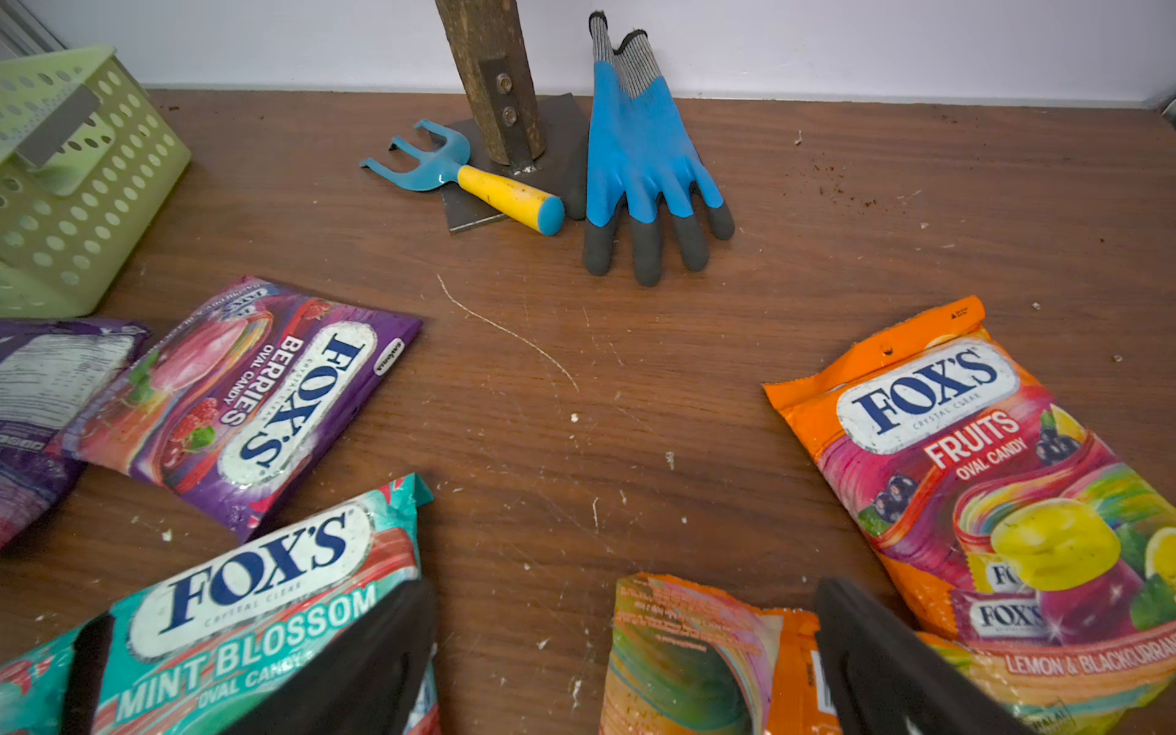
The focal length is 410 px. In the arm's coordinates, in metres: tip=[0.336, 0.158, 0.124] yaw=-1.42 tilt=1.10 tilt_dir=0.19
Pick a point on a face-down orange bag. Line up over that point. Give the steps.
Face-down orange bag: pixel (689, 655)
Spot straight below the gripper: (625, 643)
Gap right in the picture ≈ 0.025 m
Gap up in the picture ≈ -0.004 m
Picture right, in the arm's axes = (cos(yaw), sin(yaw)) = (cos(-1.42), sin(-1.42)) = (0.150, -0.989)
Picture up, in the arm's axes = (-sin(yaw), cos(yaw)) = (0.989, 0.150)
Move = gap right × picture right + gap up × picture up = 0.025 × (0.150, -0.989) + (-0.004) × (0.989, 0.150) = (0.000, -0.025) m
New position = tip + move = (0.336, 0.158) + (0.000, -0.025) = (0.336, 0.133) m
Length of the move = √(0.000² + (-0.025)²) = 0.025 m
Lined up before moving (within 0.02 m)? 0.025 ≥ 0.02, so no
